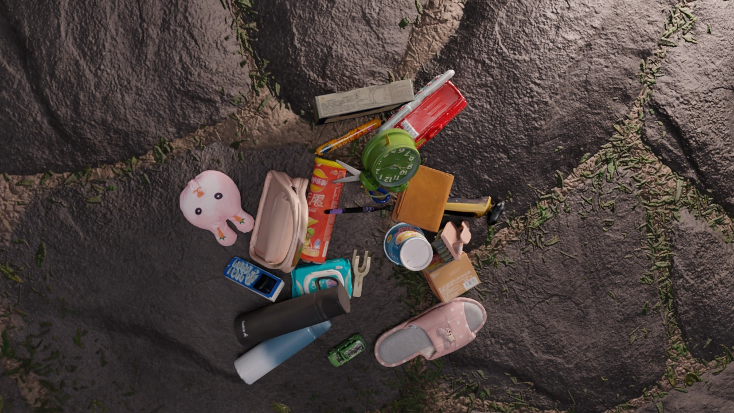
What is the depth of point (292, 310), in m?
1.065
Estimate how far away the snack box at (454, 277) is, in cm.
116.0
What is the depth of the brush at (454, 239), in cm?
112.6
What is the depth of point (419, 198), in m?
1.118
